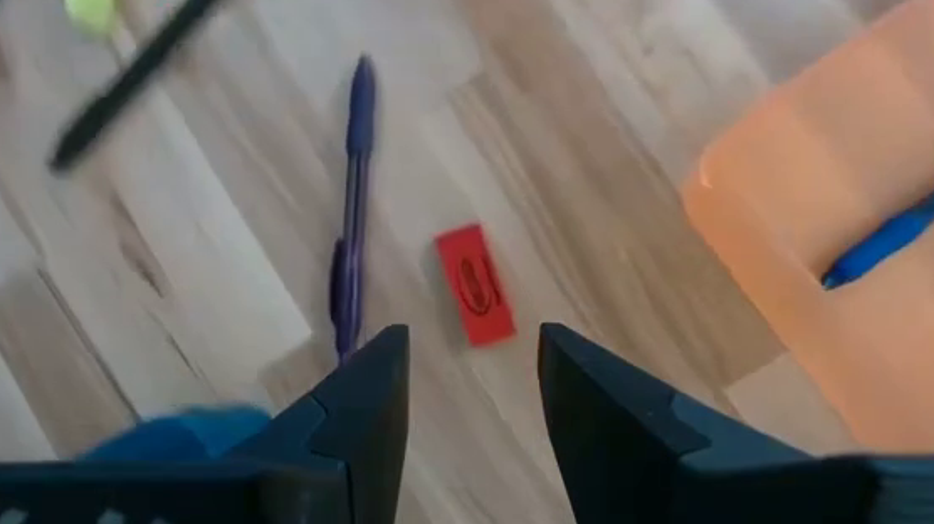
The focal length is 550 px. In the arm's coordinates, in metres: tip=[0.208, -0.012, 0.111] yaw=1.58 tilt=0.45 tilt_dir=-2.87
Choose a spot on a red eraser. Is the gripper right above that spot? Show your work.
Red eraser: at (474, 286)
Spot straight below the gripper: (489, 318)
Gap right in the image ≈ -0.006 m
Gap up in the image ≈ 0.013 m
Image right, in the arm's axes = (cos(yaw), sin(yaw)) = (cos(1.58), sin(1.58)) = (-0.009, 1.000)
Image up, in the arm's axes = (-sin(yaw), cos(yaw)) = (-1.000, -0.009)
Move = gap right × image right + gap up × image up = -0.006 × (-0.009, 1.000) + 0.013 × (-1.000, -0.009) = (-0.013, -0.006) m
New position = tip + move = (0.208, -0.012) + (-0.013, -0.006) = (0.195, -0.018) m
Length of the move = √((-0.013)² + (-0.006)²) = 0.014 m
Lined up (within 0.02 m)? 0.014 < 0.02, so yes
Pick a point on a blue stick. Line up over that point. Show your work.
Blue stick: at (889, 244)
Spot straight below the gripper: (489, 318)
Gap right in the image ≈ 0.157 m
Gap up in the image ≈ 0.031 m
Image right, in the arm's axes = (cos(yaw), sin(yaw)) = (cos(1.58), sin(1.58)) = (-0.009, 1.000)
Image up, in the arm's axes = (-sin(yaw), cos(yaw)) = (-1.000, -0.009)
Move = gap right × image right + gap up × image up = 0.157 × (-0.009, 1.000) + 0.031 × (-1.000, -0.009) = (-0.032, 0.157) m
New position = tip + move = (0.208, -0.012) + (-0.032, 0.157) = (0.176, 0.145) m
Length of the move = √((-0.032)² + 0.157²) = 0.160 m
Lined up to begin with (within 0.02 m)? 0.160 ≥ 0.02, so no
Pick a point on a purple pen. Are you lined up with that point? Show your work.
Purple pen: at (351, 202)
Spot straight below the gripper: (489, 318)
Gap right in the image ≈ -0.060 m
Gap up in the image ≈ 0.050 m
Image right, in the arm's axes = (cos(yaw), sin(yaw)) = (cos(1.58), sin(1.58)) = (-0.009, 1.000)
Image up, in the arm's axes = (-sin(yaw), cos(yaw)) = (-1.000, -0.009)
Move = gap right × image right + gap up × image up = -0.060 × (-0.009, 1.000) + 0.050 × (-1.000, -0.009) = (-0.049, -0.060) m
New position = tip + move = (0.208, -0.012) + (-0.049, -0.060) = (0.159, -0.072) m
Length of the move = √((-0.049)² + (-0.060)²) = 0.077 m
Lined up (within 0.02 m)? 0.077 ≥ 0.02, so no
